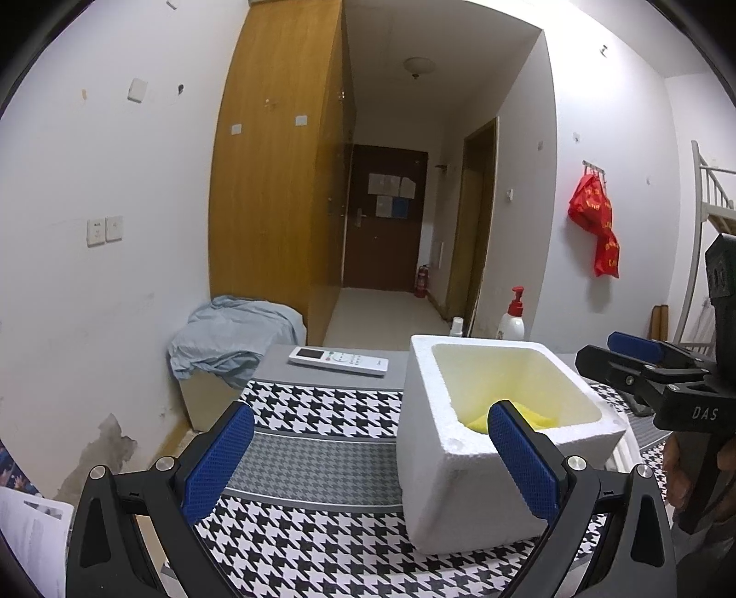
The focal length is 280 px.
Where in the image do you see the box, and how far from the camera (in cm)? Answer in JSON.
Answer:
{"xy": [427, 460], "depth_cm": 18.5}

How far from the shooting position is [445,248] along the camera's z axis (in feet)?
10.449

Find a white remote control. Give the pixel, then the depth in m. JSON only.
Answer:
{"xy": [338, 360], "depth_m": 0.545}

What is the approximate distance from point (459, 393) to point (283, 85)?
5.316 feet

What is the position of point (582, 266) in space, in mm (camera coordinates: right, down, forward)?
(1264, -322, 1318)

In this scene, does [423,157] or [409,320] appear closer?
[409,320]

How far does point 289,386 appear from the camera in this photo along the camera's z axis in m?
0.473

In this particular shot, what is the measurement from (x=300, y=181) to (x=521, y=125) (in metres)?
1.538

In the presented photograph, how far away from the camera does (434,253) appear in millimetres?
3657

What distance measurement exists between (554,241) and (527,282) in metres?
0.325

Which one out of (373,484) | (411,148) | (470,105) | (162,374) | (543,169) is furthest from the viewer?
(411,148)

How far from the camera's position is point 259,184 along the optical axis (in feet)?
4.130

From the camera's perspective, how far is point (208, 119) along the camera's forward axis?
1014 millimetres

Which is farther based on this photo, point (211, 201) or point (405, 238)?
point (405, 238)

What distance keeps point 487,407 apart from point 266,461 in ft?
0.939

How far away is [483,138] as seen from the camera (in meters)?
2.051

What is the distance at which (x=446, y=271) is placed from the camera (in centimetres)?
311.2

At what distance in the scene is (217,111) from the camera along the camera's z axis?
1062 millimetres

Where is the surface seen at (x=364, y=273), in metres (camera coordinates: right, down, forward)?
(-0.079, -0.668, 4.021)
